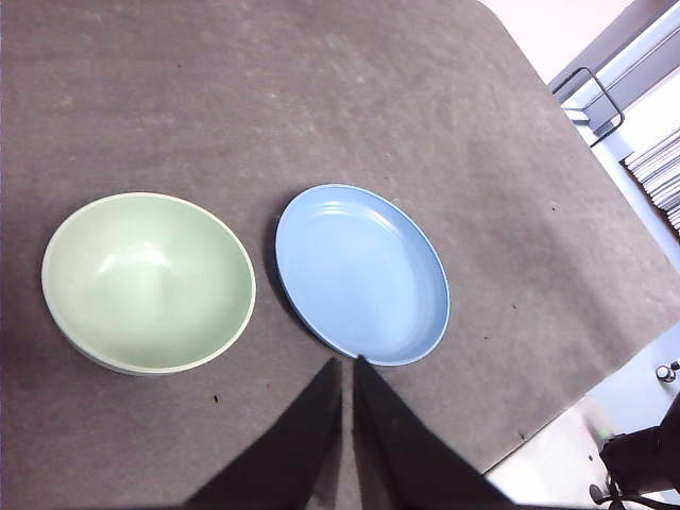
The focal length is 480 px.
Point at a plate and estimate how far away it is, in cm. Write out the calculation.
Position in the image: (361, 272)
Edge pixels: (289, 203), (434, 348)
Size in pixels = √((434 − 289)² + (348 − 203)²) = 205 px
True size ≈ 19.7 cm
Distance from the camera = focal length × true size ÷ size in pixels = 480 × 19.7 ÷ 205 = 46.1 cm
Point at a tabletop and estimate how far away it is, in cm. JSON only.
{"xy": [320, 96], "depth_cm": 61.4}
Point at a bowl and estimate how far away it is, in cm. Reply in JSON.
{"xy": [147, 283], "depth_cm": 37.4}
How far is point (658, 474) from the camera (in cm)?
47.7
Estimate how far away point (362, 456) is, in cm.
10.6
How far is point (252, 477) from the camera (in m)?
0.073
